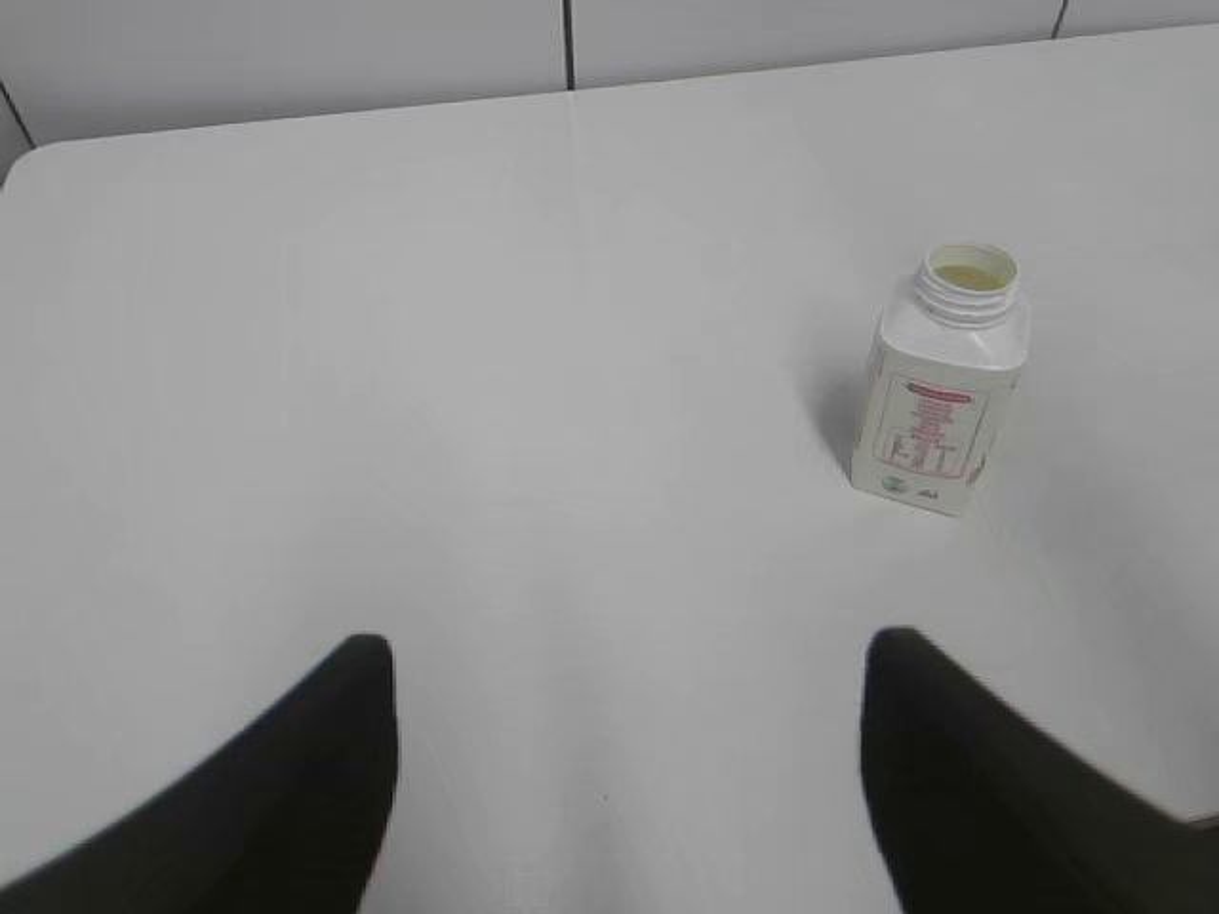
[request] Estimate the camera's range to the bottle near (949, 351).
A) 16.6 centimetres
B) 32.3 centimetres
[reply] B)
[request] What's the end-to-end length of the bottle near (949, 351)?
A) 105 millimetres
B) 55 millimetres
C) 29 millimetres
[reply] A)
